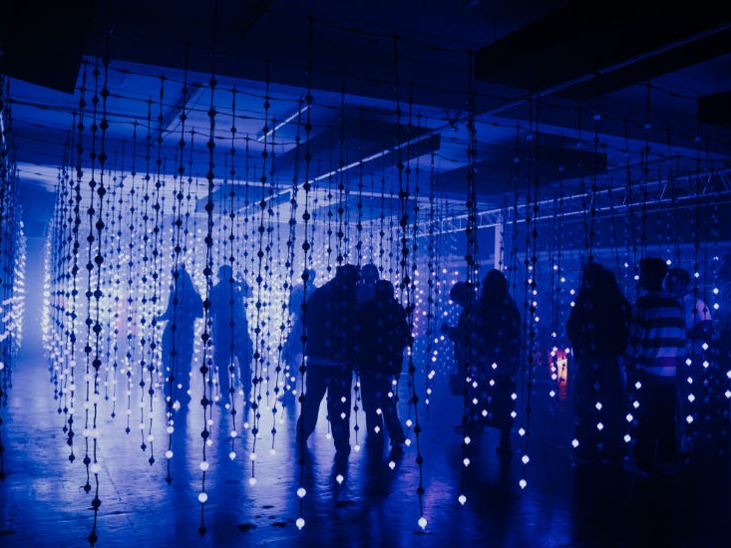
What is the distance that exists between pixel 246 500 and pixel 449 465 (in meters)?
1.85

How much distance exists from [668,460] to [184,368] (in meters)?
5.67

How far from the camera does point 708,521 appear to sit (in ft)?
14.0

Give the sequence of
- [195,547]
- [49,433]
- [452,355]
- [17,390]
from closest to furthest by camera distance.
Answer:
1. [195,547]
2. [49,433]
3. [17,390]
4. [452,355]

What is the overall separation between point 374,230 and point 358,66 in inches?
406

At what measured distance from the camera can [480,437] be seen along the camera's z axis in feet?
22.0

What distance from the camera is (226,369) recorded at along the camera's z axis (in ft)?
28.1

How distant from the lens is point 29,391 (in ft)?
30.2

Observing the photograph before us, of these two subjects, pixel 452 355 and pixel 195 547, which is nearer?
pixel 195 547

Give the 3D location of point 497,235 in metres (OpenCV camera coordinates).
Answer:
(2.58, -0.75, 12.90)

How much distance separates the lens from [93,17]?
461 centimetres

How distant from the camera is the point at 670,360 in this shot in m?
5.26

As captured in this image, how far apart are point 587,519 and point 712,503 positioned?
1.12m

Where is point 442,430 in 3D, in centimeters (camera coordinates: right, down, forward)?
(83, 170, 712)

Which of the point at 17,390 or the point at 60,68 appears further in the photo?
the point at 17,390

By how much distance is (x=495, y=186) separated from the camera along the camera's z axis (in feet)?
32.8

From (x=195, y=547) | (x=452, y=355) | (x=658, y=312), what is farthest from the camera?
(x=452, y=355)

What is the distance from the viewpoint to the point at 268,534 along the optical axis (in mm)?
3864

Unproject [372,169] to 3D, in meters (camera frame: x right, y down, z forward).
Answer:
(0.10, -1.44, 9.11)

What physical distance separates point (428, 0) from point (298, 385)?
5928 millimetres

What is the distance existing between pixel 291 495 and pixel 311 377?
4.92 feet

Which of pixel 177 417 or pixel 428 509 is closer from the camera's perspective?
pixel 428 509

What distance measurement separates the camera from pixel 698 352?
794 centimetres
